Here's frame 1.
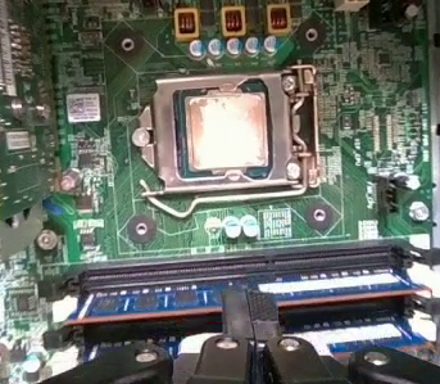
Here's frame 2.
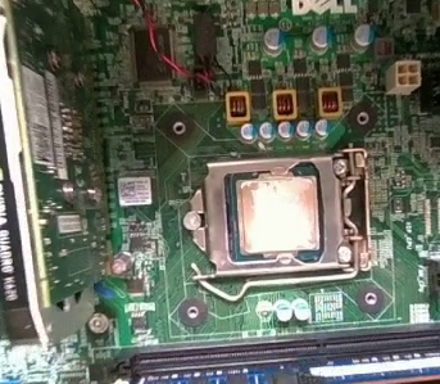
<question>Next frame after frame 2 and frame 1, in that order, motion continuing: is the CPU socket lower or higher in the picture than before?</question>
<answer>higher</answer>
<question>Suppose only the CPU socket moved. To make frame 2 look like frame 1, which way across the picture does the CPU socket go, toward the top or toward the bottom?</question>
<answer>toward the top</answer>
